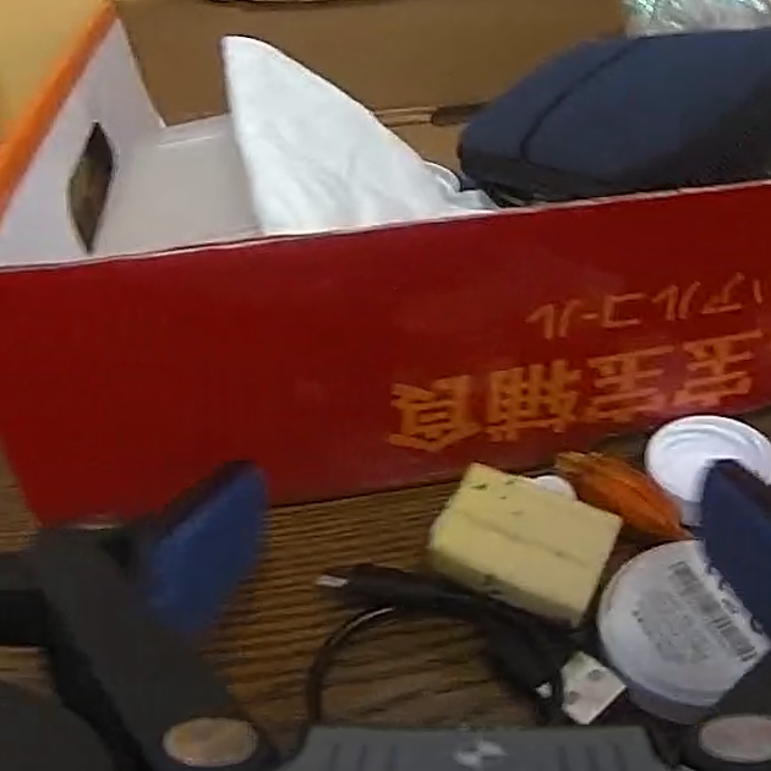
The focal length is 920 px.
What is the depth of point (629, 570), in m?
0.17
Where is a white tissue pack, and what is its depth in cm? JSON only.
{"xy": [316, 142], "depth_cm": 24.6}
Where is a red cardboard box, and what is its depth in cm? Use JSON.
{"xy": [365, 338], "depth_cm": 17.6}
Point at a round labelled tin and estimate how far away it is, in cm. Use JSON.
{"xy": [683, 627], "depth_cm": 15.6}
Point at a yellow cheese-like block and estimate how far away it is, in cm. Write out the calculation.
Position in the image: (524, 534)
Edges: (443, 508), (603, 572)
Size in pixels = sqrt((603 - 443)**2 + (572 - 508)**2) = 172 px
Real size ~ 3.2 cm
Depth = focal length * real size / size in pixels = 920 * 3.2 / 172 = 17.1 cm
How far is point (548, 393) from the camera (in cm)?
19.4
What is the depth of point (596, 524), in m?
0.17
